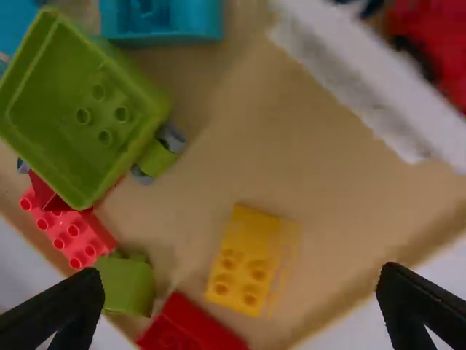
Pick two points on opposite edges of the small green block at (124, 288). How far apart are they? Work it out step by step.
Physical size ≈ 3.3 cm
Opposite edges: (124, 257), (124, 313)
Size in pixels = 313 − 257 = 56 px
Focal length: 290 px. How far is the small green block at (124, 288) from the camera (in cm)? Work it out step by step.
Depth = focal length × physical size ÷ size in pixels = 290 × 3.3 ÷ 56 = 17.1 cm
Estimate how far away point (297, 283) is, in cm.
17.5
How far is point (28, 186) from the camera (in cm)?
19.8
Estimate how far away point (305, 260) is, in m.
0.171
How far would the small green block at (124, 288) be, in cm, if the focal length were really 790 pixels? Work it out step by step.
Depth = focal length × physical size ÷ size in pixels = 790 × 3.3 ÷ 56 = 46.6 cm
